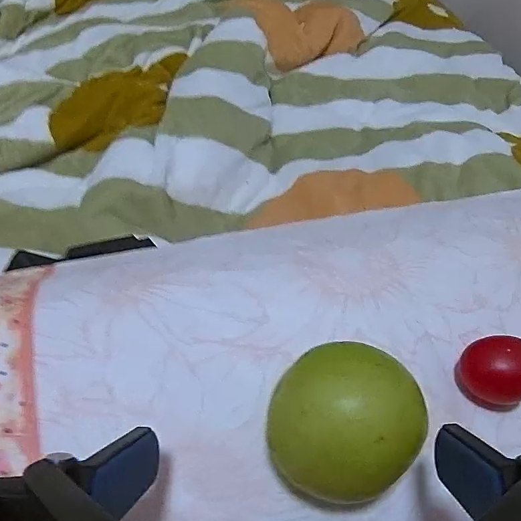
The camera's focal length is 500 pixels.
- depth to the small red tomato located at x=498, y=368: 19.4 cm
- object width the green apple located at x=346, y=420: 5.1 cm
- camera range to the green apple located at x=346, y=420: 14.5 cm
